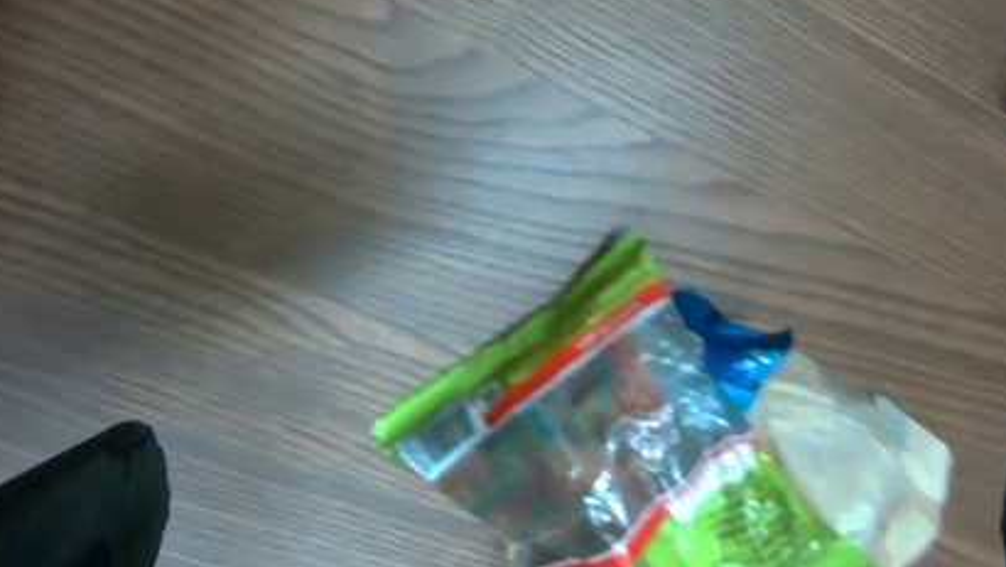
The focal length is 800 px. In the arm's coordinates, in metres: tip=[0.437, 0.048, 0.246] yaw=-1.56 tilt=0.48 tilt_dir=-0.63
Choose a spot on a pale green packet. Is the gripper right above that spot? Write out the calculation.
Pale green packet: pixel (580, 435)
Going straight down, the gripper lands at: (391, 224)
Gap right in the image ≈ 0.070 m
Gap up in the image ≈ -0.082 m
Image right, in the arm's axes = (cos(yaw), sin(yaw)) = (cos(-1.56), sin(-1.56)) = (0.011, -1.000)
Image up, in the arm's axes = (-sin(yaw), cos(yaw)) = (1.000, 0.011)
Move = gap right × image right + gap up × image up = 0.070 × (0.011, -1.000) + (-0.082) × (1.000, 0.011) = (-0.081, -0.071) m
Target = tip + move = (0.437, 0.048) + (-0.081, -0.071) = (0.356, -0.023) m
Distance to move = √((-0.081)² + (-0.071)²) = 0.108 m
Lined up (within 0.02 m)? 0.108 ≥ 0.02, so no
